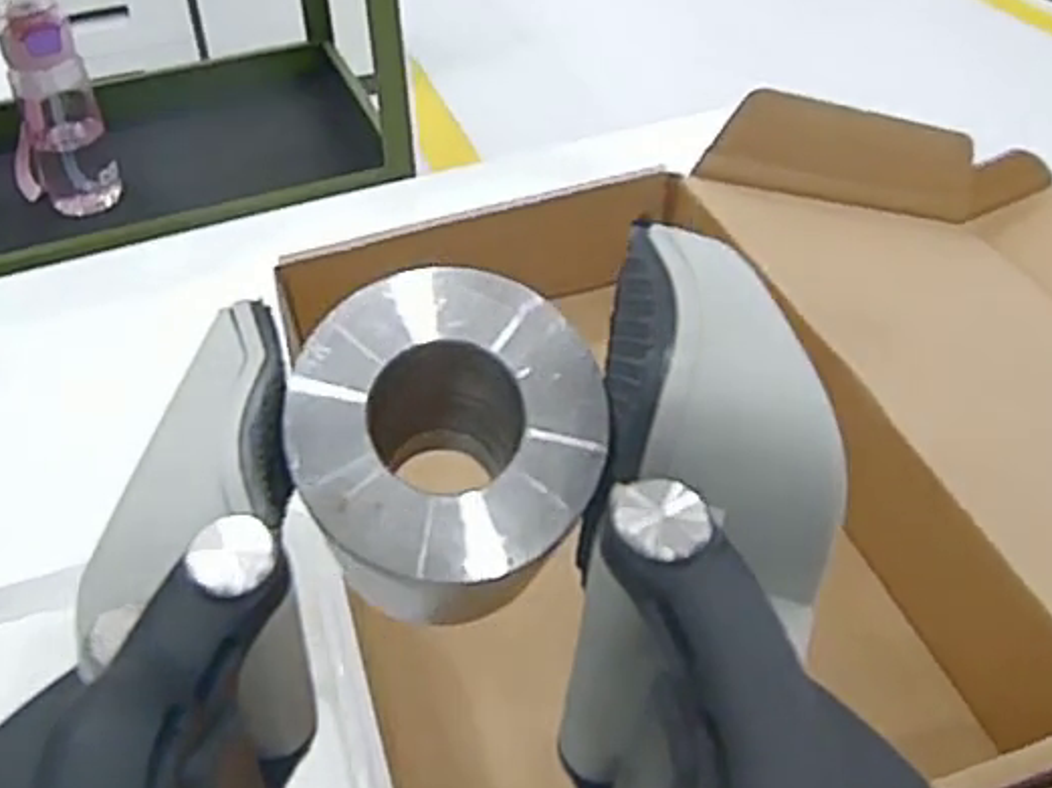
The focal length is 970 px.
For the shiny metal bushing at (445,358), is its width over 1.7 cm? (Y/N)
Y.
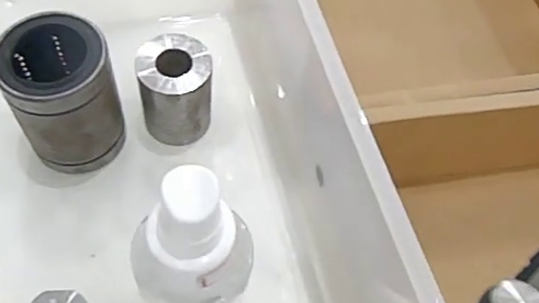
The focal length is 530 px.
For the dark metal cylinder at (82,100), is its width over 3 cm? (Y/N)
Y.
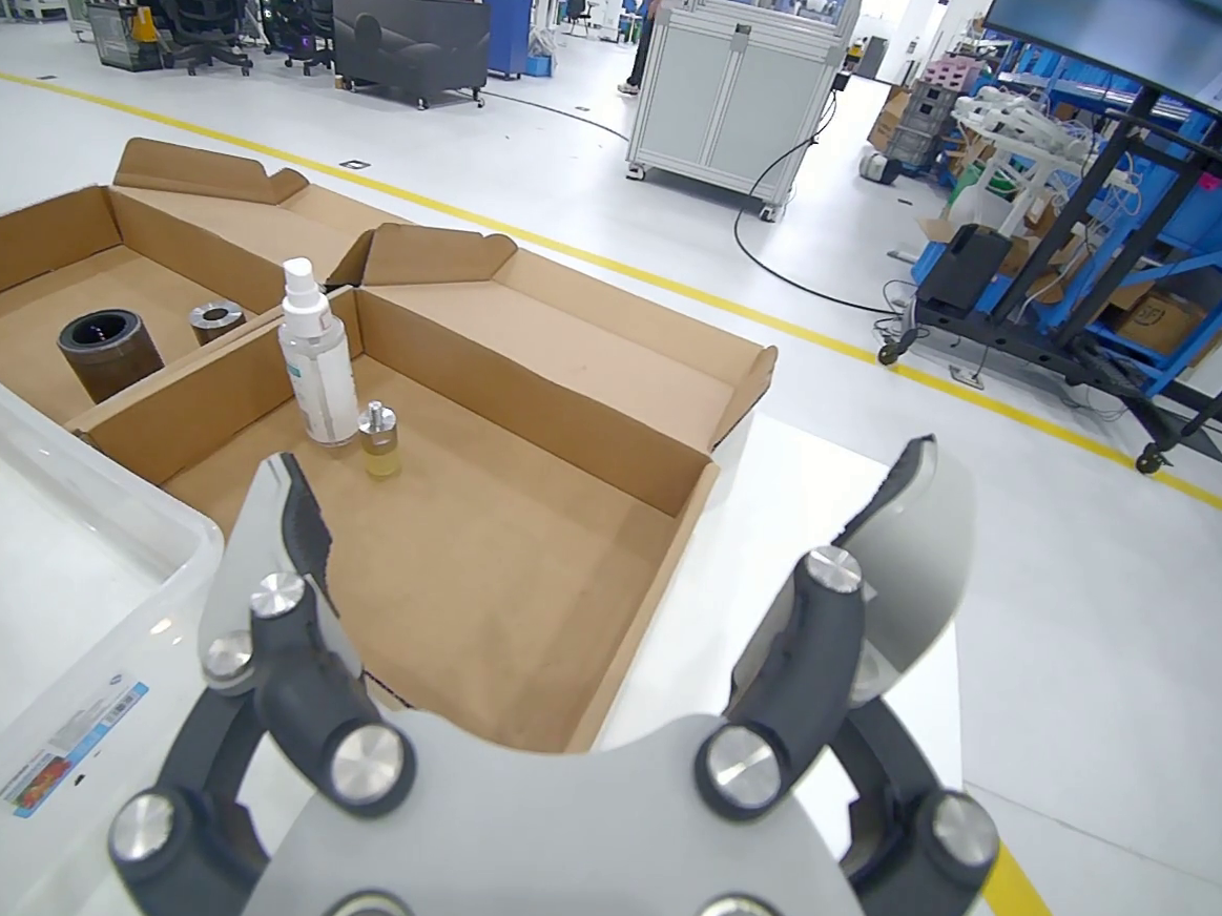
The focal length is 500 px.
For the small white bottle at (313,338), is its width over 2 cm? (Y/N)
Y.
